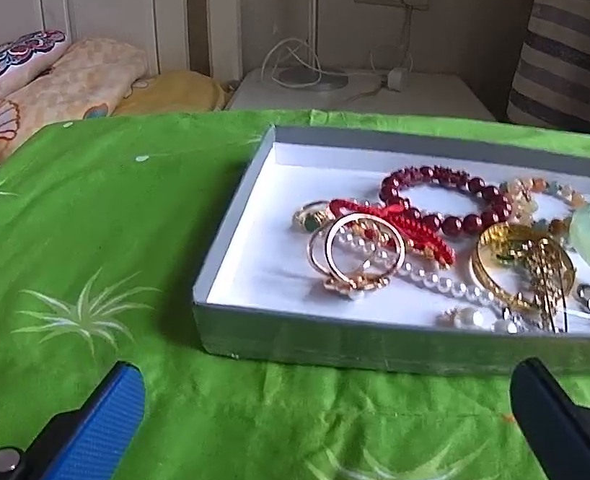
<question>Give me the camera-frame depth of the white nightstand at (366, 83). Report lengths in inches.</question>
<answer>About 35.7 inches.</answer>
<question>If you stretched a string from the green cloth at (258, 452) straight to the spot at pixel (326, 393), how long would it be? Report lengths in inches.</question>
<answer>About 1.5 inches.</answer>
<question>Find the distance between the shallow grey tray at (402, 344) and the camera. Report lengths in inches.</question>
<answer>About 6.4 inches.</answer>
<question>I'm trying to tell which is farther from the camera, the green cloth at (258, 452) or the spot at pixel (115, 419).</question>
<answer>The green cloth at (258, 452).</answer>
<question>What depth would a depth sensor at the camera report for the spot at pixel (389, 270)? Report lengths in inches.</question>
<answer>About 8.1 inches.</answer>
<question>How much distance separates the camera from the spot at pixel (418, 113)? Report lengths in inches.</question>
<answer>About 30.6 inches.</answer>
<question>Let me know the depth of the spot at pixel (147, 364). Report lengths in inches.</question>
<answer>About 7.1 inches.</answer>
